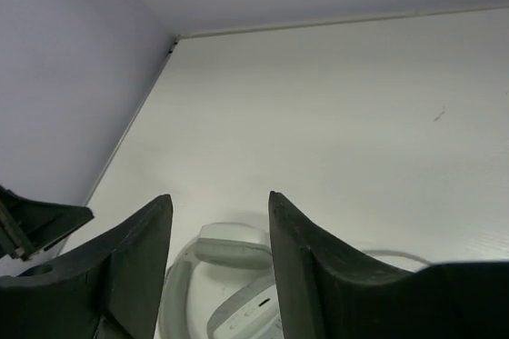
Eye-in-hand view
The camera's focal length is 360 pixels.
Looking at the image, does the headphones sit to the right of the end effector? Return JSON.
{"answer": true}

Given the gripper's current pointing direction, how far ahead of the fingertips is the headphones (mm)? Return JSON.
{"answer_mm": 23}

